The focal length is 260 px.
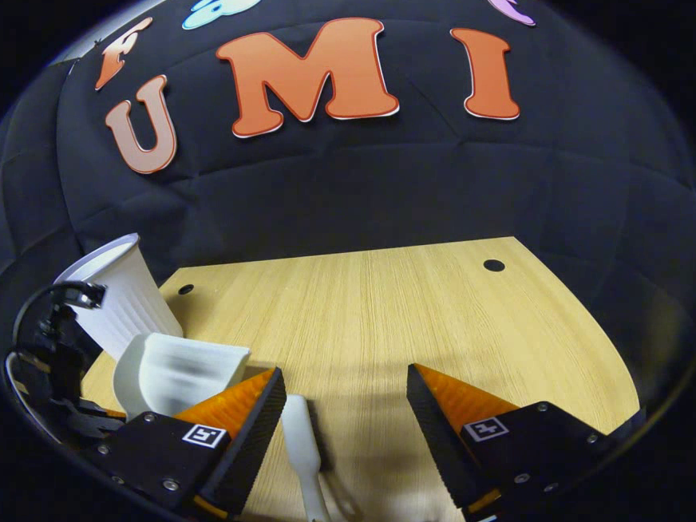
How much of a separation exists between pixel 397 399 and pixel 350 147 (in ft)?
1.811

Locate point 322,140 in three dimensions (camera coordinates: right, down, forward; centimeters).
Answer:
(-5.4, -30.6, 51.4)

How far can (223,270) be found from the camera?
0.711 m

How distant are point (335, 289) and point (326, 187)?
0.270 m

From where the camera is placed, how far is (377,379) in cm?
32.7

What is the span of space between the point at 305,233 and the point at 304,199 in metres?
0.105

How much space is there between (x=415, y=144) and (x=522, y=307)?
17.63 inches

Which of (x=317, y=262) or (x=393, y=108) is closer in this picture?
(x=393, y=108)

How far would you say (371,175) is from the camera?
1.837ft

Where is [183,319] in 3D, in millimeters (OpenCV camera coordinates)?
(-396, 164, 513)

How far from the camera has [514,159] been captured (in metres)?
0.497

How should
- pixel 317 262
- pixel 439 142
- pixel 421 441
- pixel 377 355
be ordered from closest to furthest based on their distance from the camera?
pixel 421 441 → pixel 377 355 → pixel 439 142 → pixel 317 262

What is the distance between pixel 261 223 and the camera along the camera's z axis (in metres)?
0.649

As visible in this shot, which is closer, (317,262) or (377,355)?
(377,355)

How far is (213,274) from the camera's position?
69.7 cm

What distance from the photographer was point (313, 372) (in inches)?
14.02

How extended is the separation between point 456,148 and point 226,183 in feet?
1.899

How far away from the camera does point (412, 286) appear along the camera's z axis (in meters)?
0.513

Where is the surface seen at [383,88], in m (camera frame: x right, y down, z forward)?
(0.083, -0.423, 0.433)

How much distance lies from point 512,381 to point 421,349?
15.6cm

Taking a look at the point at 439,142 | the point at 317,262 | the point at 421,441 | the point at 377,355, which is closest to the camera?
the point at 421,441

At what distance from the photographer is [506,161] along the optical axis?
50.5cm

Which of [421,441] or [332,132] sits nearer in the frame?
[421,441]
